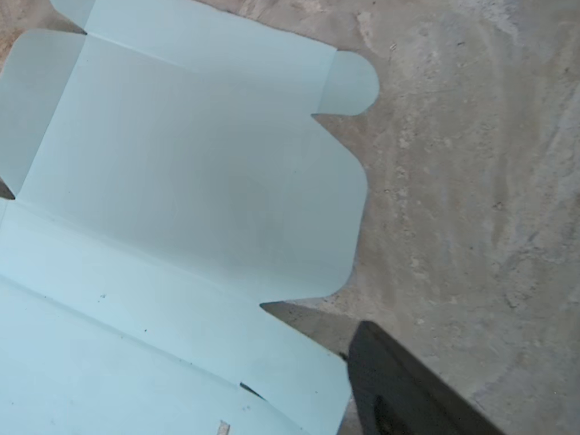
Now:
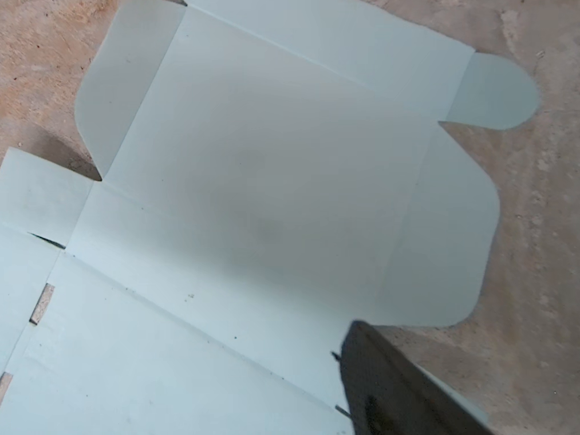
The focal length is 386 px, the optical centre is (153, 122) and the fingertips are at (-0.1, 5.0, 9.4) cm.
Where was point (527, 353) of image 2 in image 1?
[404, 313]
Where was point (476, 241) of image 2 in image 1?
[345, 215]
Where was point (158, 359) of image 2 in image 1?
[77, 359]
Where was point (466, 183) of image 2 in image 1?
[336, 166]
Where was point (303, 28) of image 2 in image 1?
[189, 43]
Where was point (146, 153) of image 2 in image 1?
[54, 169]
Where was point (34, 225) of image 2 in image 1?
out of view
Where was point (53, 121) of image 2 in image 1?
out of view
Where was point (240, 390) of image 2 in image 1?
[152, 379]
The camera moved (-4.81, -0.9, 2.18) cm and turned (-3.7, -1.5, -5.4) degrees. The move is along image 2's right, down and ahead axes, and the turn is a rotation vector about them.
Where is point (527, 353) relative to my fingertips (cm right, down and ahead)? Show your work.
Same point in image 1: (404, 313)
Lens distortion: small
With the camera's turn undone = (404, 313) rotated by (3.7, 1.5, 5.4) degrees = (393, 308)
Disparity in x = 393 - 527 = -134 px
Pixels from centre = 393 - 153 = 240 px
Depth = (focal length · move right - pixels from centre · move ahead) / disparity = (386 · (-4.81) - 240 · 2.18) / (-134) = (-1856.66 - 523.2) / (-134) = -2379.86 / (-134) = 17.8 cm
Right of the camera ≈ 17.3 cm
Down from the camera ≈ 9.9 cm
Offset = (right, down, depth) - fingertips = (17.3, 9.9, 17.8) - (-0.1, 5.0, 9.4) = (17.4, 4.9, 8.4) cm
Between the fingers? no
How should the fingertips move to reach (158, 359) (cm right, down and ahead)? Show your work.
Same point in image 1: (77, 359)
Lens distortion: small
With the camera's turn undone = (77, 359) rotated by (3.7, 1.5, 5.4) degrees = (70, 318)
Disparity in x = 70 - 158 = -88 px
Pixels from centre = 70 - 153 = -83 px
Depth = (focal length · move right - pixels from centre · move ahead) / disparity = (386 · (-4.81) - (-83) · 2.18) / (-88) = (-1856.66 - (-180.94)) / (-88) = -1675.72 / (-88) = 19.0 cm
Right of the camera ≈ 0.3 cm
Down from the camera ≈ 10.8 cm
Offset = (right, down, depth) - fingertips = (0.3, 10.8, 19.0) - (-0.1, 5.0, 9.4) = (0.4, 5.8, 9.6) cm
Between the fingers? no
